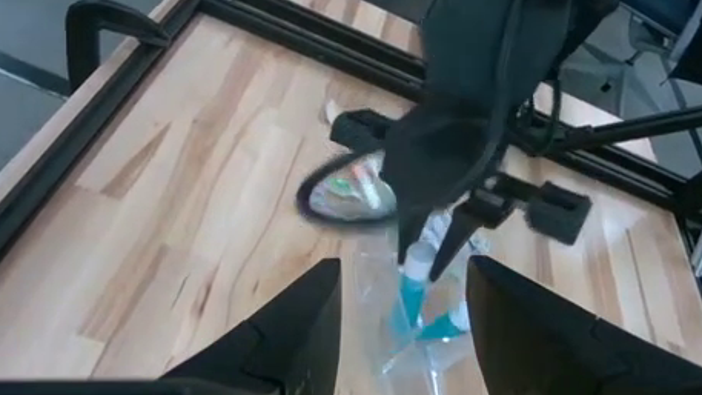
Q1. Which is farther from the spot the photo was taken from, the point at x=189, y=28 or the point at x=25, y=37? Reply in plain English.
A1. Looking at the point at x=189, y=28 and the point at x=25, y=37, the one further back is the point at x=25, y=37.

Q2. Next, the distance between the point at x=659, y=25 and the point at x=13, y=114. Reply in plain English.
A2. The segment joining the point at x=659, y=25 and the point at x=13, y=114 has a length of 255.8 cm.

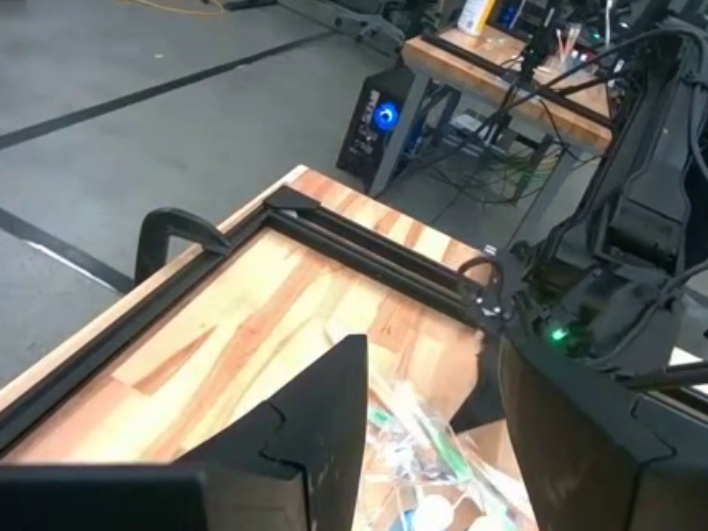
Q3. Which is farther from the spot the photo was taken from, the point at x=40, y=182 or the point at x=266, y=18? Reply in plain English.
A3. Looking at the point at x=40, y=182 and the point at x=266, y=18, the one further back is the point at x=266, y=18.

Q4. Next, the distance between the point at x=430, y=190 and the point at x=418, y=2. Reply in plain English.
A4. The segment joining the point at x=430, y=190 and the point at x=418, y=2 has a length of 231.2 cm.

